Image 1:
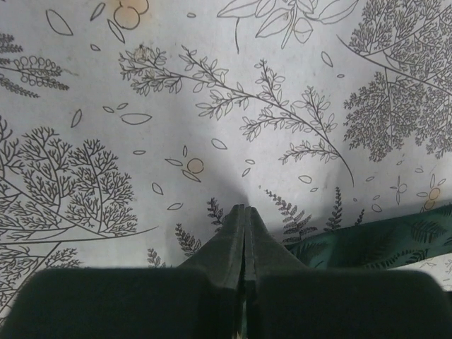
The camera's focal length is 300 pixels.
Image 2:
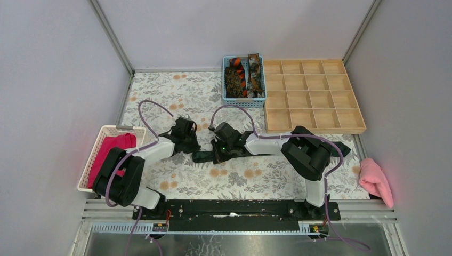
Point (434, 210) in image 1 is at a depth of 19cm.
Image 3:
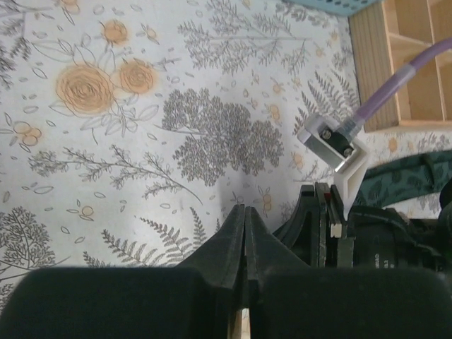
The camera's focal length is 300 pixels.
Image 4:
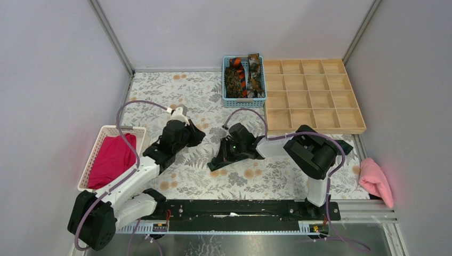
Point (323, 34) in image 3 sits 37cm from the camera.
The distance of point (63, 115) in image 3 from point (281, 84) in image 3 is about 21cm.
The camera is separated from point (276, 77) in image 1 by 13cm.
